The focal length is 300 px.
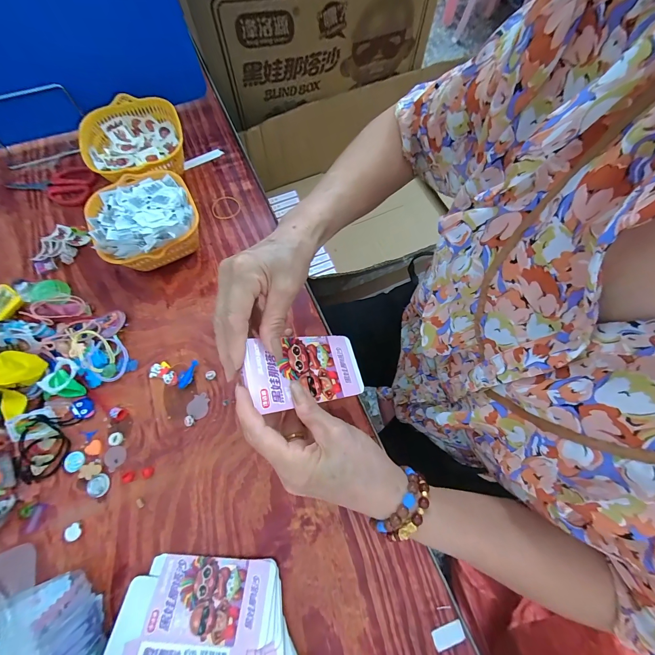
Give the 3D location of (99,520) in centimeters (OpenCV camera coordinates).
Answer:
(-25.5, 21.6, 34.0)

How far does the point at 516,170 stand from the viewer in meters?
0.188

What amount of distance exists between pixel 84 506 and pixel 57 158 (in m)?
0.564

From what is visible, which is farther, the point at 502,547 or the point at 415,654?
the point at 415,654

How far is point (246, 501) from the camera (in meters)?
0.350

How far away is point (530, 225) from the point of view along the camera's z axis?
0.652ft

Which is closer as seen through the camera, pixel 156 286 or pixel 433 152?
pixel 433 152

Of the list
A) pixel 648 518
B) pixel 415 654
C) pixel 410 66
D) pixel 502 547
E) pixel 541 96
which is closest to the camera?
pixel 648 518

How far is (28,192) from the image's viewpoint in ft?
1.642

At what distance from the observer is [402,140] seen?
1.062 ft

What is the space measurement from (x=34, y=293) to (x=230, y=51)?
22.35 inches

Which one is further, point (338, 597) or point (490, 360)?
point (338, 597)

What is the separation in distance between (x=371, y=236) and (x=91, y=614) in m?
0.611

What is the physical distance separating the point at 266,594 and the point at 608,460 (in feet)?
1.066

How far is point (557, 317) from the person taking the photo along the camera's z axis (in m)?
0.198

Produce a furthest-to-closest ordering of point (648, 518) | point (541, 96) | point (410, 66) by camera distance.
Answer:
point (410, 66), point (541, 96), point (648, 518)

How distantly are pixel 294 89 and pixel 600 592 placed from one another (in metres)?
0.911

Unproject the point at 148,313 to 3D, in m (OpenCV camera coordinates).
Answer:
(-0.253, -0.020, 0.428)

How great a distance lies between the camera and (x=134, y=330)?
41.8cm

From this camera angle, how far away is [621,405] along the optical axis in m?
0.161

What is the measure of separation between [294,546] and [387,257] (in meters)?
0.477

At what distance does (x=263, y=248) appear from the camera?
257 mm

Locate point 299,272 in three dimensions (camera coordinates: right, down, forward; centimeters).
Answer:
(-2.5, -5.0, 27.3)
